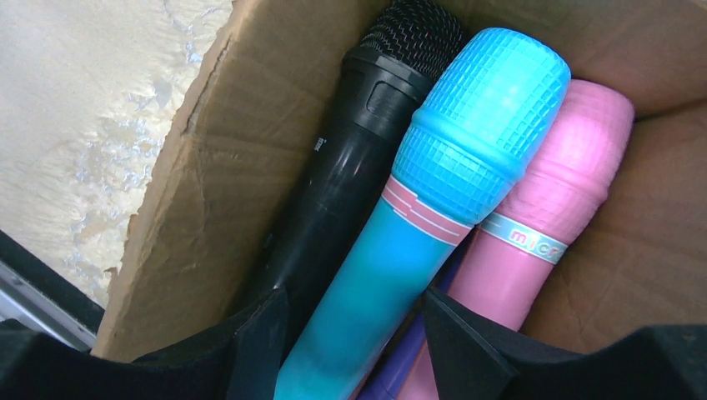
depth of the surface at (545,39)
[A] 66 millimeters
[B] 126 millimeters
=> B
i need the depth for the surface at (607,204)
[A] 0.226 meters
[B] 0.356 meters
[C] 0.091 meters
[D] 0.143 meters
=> D
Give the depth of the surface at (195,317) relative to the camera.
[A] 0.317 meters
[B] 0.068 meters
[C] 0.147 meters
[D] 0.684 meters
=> C
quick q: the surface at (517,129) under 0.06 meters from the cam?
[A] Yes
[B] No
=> B
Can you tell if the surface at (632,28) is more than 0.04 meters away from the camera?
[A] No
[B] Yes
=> B
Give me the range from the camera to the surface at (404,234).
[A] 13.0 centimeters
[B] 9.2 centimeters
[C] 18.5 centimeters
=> A
